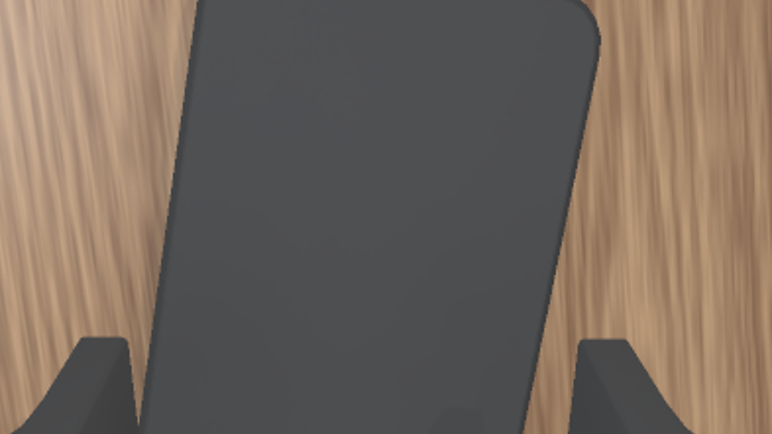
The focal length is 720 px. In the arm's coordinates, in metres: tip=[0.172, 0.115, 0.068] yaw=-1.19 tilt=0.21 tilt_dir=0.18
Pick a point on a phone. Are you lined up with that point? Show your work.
Phone: pixel (352, 283)
Where the gripper would land: (347, 347)
Error right in the image ≈ 0.001 m
Error up in the image ≈ 0.013 m
Image right, in the arm's axes = (cos(yaw), sin(yaw)) = (cos(-1.19), sin(-1.19)) = (0.372, -0.928)
Image up, in the arm's axes = (-sin(yaw), cos(yaw)) = (0.928, 0.372)
Move = error right * image right + error up * image up = 0.001 * (0.372, -0.928) + 0.013 * (0.928, 0.372) = (0.012, 0.004) m
Target = tip + move = (0.172, 0.115) + (0.012, 0.004) = (0.184, 0.119) m
Distance to move = sqrt(0.012^2 + 0.004^2) = 0.013 m
Lined up (within 0.02 m)? 0.013 < 0.02, so yes
